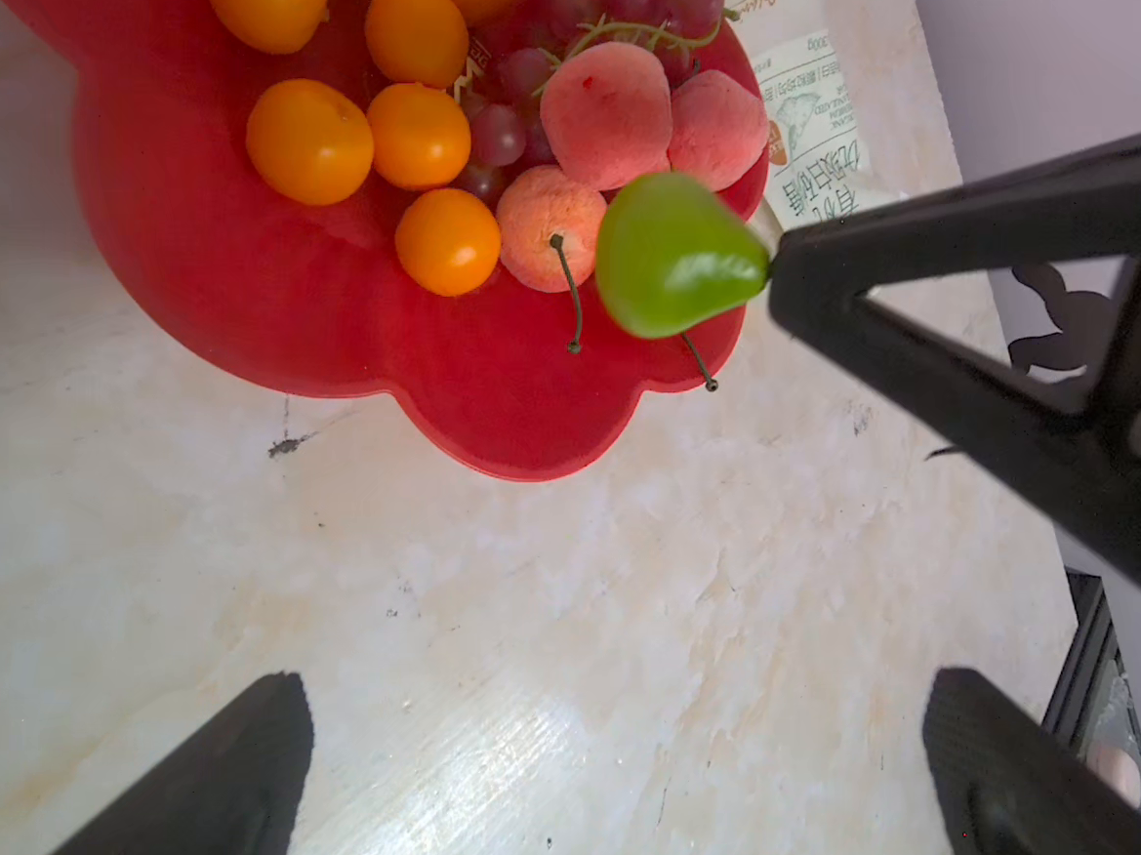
**With zero at the image's left edge, would a horizontal ruler reading at the orange ball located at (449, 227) exceed one at the green fruit located at (683, 264)?**
No

**Would it be accurate to say the green fruit located at (683, 264) is farther from the camera than the orange ball?**
No

**Sweeping the orange ball closer to the green fruit located at (683, 264): fingers go on which side of the orange ball, right or left, in the camera view?**
Left

**Towing the orange ball and the green fruit located at (683, 264) away from the lens together, is the green fruit located at (683, 264) the trailing one?**
Yes

